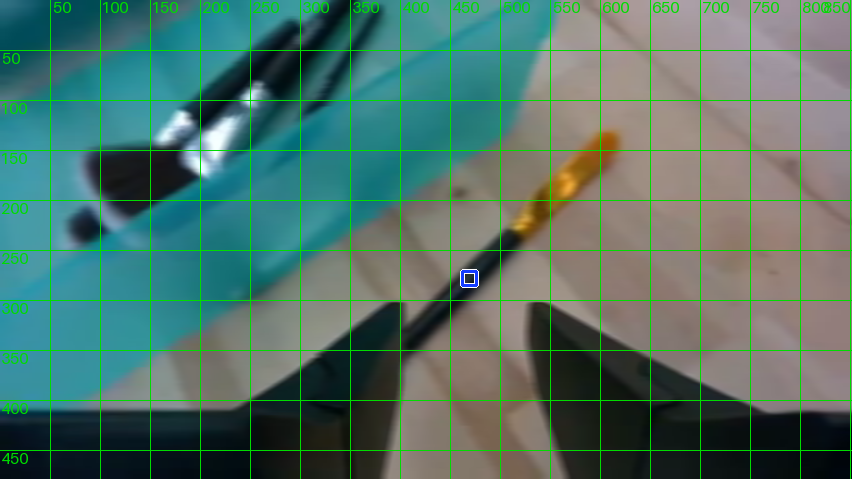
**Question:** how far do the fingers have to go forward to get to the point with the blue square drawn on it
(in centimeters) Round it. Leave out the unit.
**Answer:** 4

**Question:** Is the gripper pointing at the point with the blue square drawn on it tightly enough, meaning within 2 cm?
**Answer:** yes

